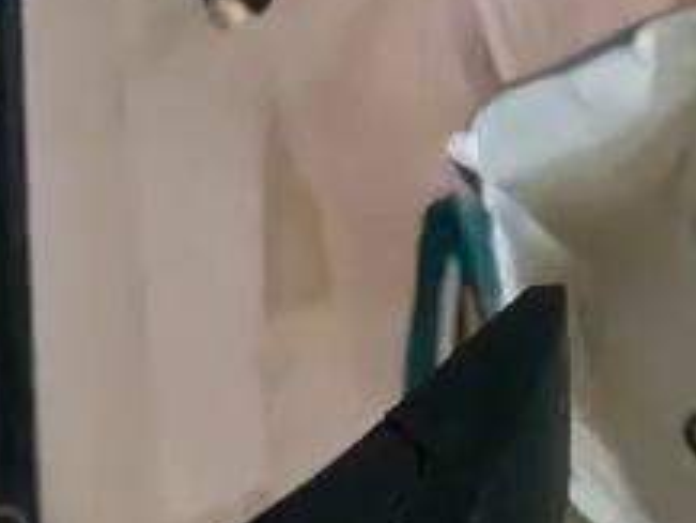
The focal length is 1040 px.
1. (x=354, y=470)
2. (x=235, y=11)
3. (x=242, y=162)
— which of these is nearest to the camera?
(x=354, y=470)

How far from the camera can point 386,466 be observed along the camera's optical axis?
6.9 cm

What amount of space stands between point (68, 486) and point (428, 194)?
188 mm

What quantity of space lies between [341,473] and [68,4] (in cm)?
55.7

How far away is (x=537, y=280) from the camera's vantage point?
0.294 metres

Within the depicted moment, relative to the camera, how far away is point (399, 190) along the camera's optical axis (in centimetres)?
47.2

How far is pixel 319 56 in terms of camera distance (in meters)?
0.516

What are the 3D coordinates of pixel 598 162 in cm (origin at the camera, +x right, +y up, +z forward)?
(8.3, 3.3, 33.8)

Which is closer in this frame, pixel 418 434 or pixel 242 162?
pixel 418 434

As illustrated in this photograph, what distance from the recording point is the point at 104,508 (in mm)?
459

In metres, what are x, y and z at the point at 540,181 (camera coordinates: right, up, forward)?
(0.060, 0.025, 0.319)

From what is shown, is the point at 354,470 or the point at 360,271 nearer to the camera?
the point at 354,470

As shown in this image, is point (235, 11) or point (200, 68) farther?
point (200, 68)

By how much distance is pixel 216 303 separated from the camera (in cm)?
48.0

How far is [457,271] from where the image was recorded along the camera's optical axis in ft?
1.008

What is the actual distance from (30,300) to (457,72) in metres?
0.218

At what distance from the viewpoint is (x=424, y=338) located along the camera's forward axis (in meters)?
0.301

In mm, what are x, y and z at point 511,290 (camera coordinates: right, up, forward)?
(44, -8, 280)

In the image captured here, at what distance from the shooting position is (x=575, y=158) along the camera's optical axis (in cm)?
32.4

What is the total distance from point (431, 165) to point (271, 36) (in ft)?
0.390

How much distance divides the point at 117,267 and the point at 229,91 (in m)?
0.098

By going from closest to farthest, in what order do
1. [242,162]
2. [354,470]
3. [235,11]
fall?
1. [354,470]
2. [235,11]
3. [242,162]

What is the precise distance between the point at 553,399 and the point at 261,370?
1.246 feet
